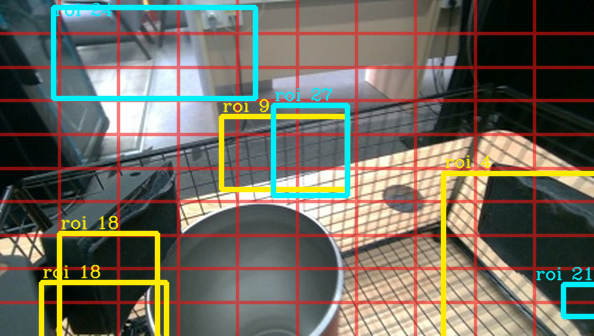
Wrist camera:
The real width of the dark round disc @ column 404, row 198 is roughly 50 millimetres.
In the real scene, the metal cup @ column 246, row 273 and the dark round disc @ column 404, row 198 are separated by 251 millimetres, point to point.
